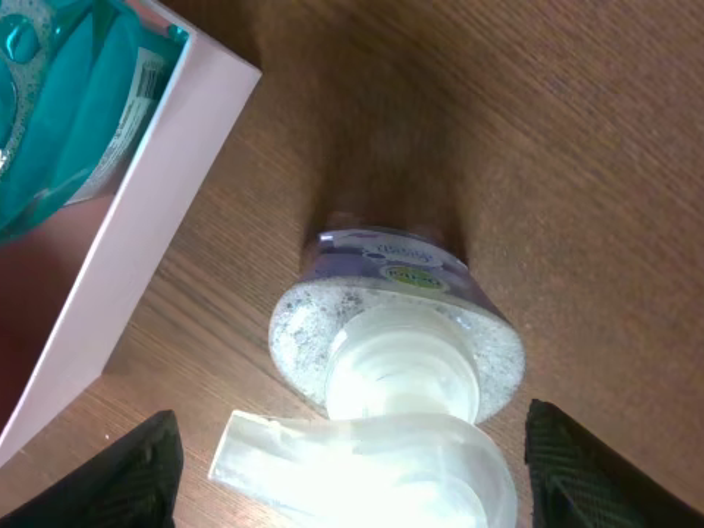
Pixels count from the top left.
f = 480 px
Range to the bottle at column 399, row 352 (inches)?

5.0 in

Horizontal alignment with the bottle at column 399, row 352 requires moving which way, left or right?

right

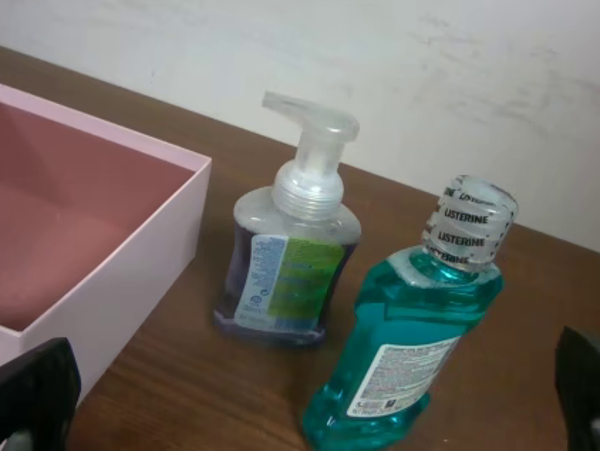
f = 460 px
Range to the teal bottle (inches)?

7.8 in

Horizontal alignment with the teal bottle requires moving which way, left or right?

right

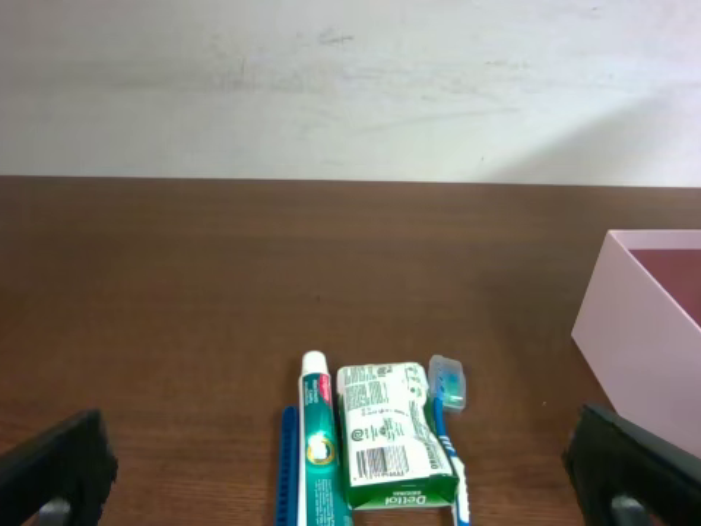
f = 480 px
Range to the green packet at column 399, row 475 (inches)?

9.2 in

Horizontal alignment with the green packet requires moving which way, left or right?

right

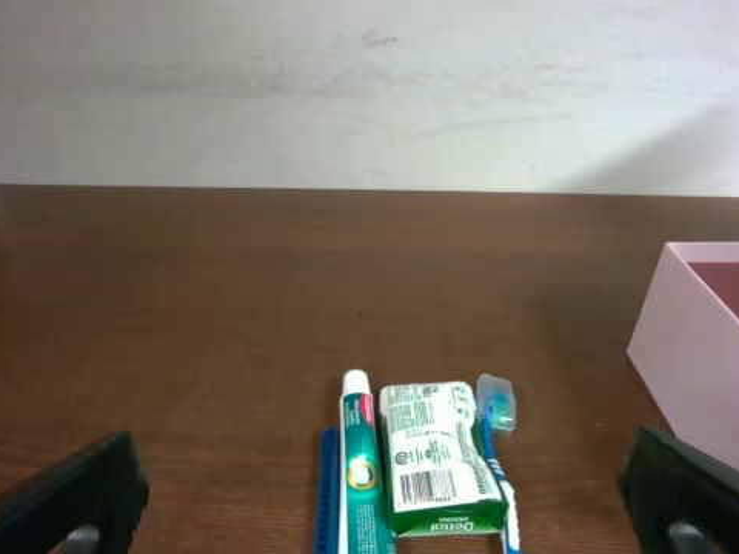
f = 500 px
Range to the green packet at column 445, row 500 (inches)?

9.2 in

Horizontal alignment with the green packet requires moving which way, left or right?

right

